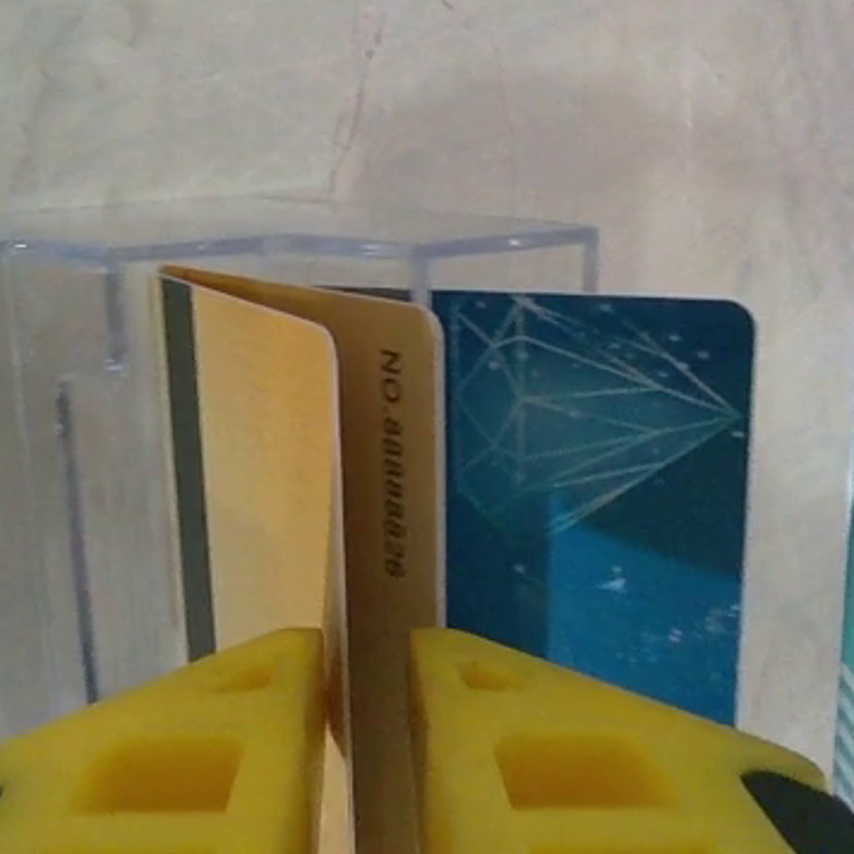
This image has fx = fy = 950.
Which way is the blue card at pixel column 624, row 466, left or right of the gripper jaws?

Right

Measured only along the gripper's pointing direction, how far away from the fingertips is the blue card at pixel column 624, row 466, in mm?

15mm

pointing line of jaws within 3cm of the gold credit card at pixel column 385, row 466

Yes

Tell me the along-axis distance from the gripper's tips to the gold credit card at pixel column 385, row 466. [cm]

1.1cm

